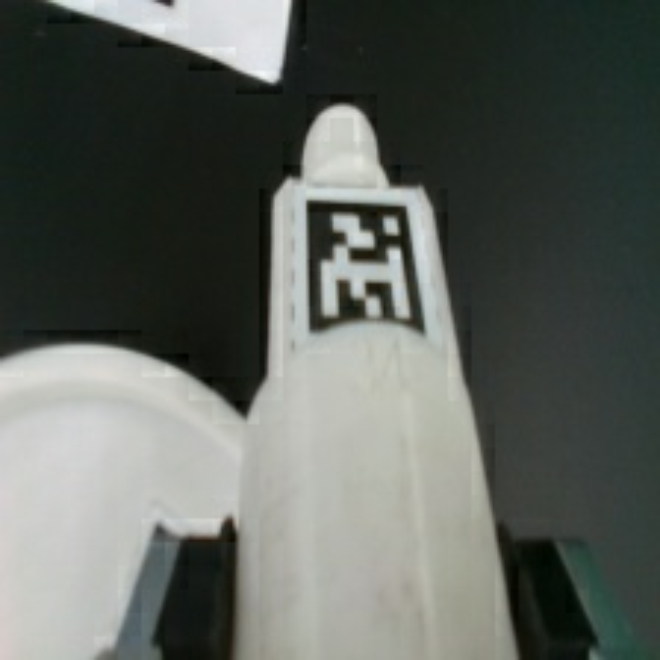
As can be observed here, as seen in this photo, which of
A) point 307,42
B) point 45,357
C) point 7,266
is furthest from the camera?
point 307,42

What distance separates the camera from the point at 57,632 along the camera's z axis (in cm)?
14.6

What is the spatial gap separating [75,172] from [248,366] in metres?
0.081

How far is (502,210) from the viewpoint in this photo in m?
0.204

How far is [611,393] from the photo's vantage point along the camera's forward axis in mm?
192

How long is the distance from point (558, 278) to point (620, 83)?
76 mm

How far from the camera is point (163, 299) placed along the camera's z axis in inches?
6.98

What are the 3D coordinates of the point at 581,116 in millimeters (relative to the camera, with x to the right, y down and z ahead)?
(117, -55, 221)

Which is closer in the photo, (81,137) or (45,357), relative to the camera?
(45,357)

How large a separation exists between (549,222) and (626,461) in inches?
2.49

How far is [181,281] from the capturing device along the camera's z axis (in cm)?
17.9

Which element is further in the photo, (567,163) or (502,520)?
(567,163)

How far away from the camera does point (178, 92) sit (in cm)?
19.5

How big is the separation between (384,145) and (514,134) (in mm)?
61

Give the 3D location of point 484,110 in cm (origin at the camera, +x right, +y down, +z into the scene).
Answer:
(6.9, -5.5, 21.4)

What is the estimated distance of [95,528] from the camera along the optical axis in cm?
15.4

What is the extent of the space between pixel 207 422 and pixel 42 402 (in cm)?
5.7

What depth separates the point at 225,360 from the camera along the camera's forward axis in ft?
0.574

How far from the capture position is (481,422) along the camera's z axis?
0.601 ft

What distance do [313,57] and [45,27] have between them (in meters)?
0.112

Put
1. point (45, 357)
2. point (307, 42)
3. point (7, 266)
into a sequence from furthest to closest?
point (307, 42) → point (7, 266) → point (45, 357)

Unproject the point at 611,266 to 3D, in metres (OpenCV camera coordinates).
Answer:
(0.122, -0.014, 0.205)
